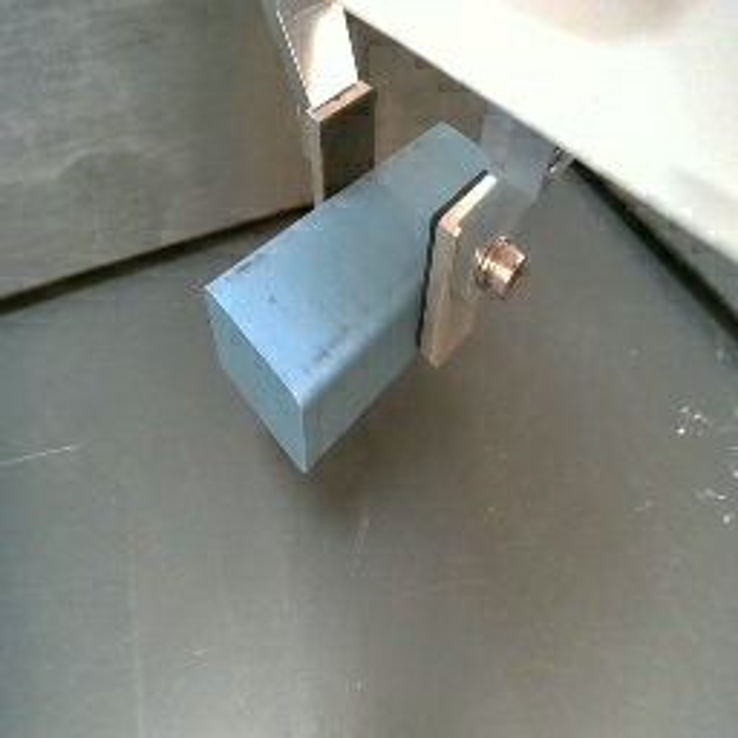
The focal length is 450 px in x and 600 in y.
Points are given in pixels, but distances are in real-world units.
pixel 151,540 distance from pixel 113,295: 10 cm.
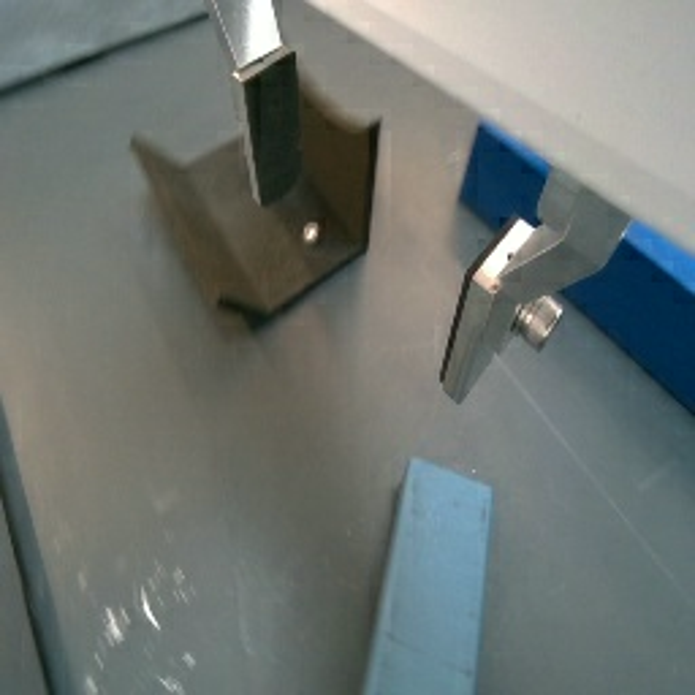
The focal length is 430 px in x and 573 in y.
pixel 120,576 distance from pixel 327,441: 11 cm.
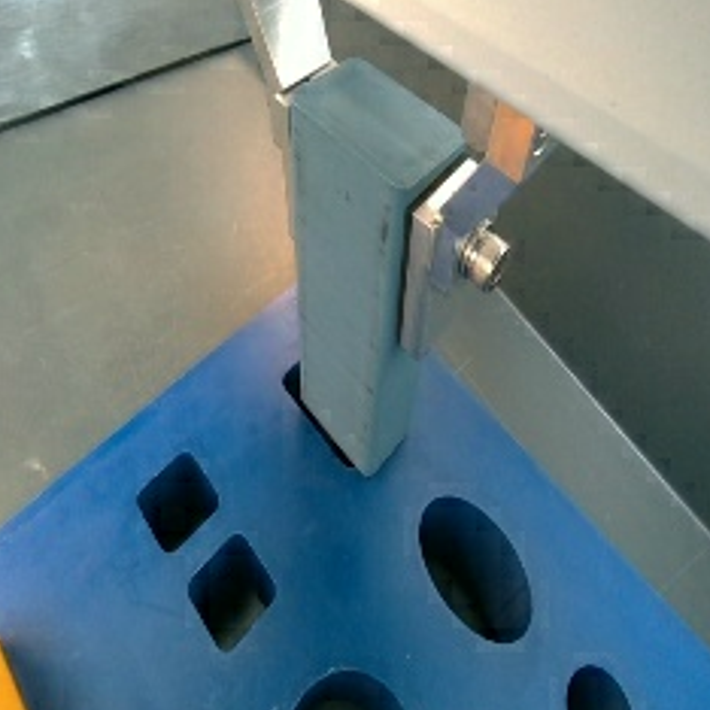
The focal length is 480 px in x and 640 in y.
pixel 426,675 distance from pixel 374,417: 7 cm.
